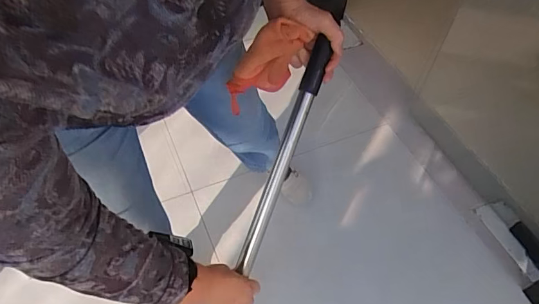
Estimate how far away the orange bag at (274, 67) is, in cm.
63.8
